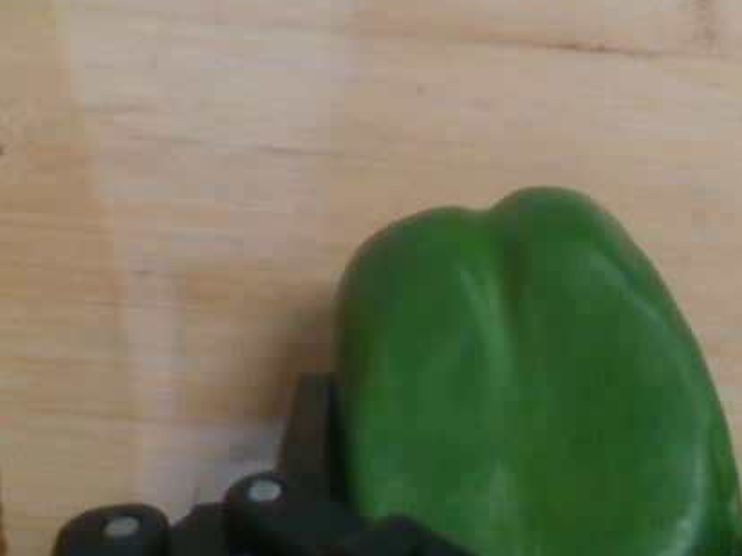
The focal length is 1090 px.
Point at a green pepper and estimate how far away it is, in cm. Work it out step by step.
Position in the image: (537, 376)
Edges: (339, 403), (706, 366)
Span in pixels = √((706 - 339)² + (403 - 366)²) = 369 px
Physical span ≈ 5.8 cm
Depth = focal length · physical span / span in pixels = 1090 · 5.8 / 369 = 17.1 cm
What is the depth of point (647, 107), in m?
0.253
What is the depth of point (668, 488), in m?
0.162
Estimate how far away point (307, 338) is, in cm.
23.2
